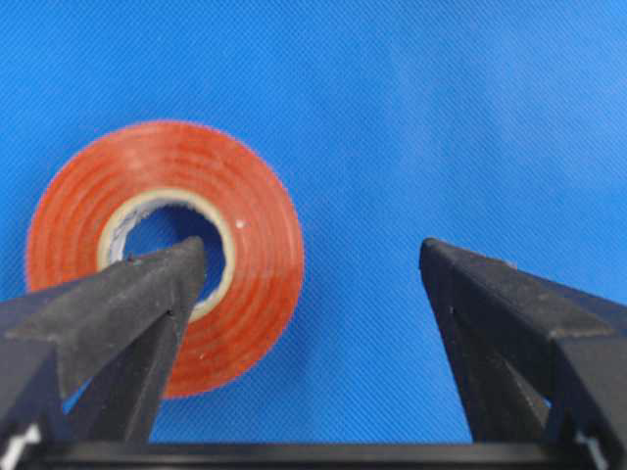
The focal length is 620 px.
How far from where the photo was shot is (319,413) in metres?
0.19

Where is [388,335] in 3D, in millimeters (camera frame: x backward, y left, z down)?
(-192, -26, 32)

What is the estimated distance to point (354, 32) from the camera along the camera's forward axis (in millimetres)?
202

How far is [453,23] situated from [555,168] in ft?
0.19

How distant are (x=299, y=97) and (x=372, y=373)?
8.9 centimetres

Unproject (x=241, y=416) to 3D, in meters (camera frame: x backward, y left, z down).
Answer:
(-0.184, 0.018, 0.055)

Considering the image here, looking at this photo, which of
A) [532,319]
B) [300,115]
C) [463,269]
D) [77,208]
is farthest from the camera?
[300,115]

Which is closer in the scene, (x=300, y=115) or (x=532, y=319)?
(x=532, y=319)

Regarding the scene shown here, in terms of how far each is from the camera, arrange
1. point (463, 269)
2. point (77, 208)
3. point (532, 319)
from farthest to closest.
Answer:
point (77, 208)
point (463, 269)
point (532, 319)

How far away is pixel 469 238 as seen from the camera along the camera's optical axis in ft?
0.65

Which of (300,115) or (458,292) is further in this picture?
(300,115)

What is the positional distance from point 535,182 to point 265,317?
0.10m

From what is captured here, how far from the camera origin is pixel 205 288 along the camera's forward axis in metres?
0.18

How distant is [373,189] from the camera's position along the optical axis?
0.20 metres

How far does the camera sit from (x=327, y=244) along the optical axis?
193 mm

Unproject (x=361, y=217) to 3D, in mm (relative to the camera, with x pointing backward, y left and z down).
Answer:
(-195, -19, -4)

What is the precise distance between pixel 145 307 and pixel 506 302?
0.07 m

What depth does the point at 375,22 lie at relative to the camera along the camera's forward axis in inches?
7.98

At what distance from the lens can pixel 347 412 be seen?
187 mm

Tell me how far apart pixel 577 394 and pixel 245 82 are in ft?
0.46

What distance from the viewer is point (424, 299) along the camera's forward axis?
194mm

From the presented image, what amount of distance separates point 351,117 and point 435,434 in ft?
0.33

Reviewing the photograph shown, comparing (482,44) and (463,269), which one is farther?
(482,44)
